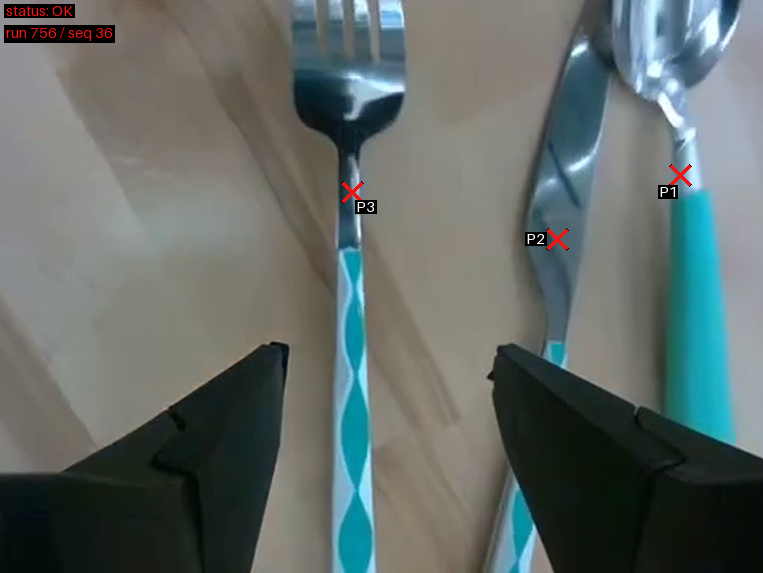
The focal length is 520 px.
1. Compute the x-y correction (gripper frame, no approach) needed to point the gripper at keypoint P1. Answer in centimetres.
right: 9.3 and up: 3.0
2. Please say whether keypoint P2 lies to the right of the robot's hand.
Yes
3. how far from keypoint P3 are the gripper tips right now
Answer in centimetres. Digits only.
5.6
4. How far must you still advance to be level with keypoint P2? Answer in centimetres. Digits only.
5.9
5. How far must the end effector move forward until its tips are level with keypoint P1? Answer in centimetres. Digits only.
6.7
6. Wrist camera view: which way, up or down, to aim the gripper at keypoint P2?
up
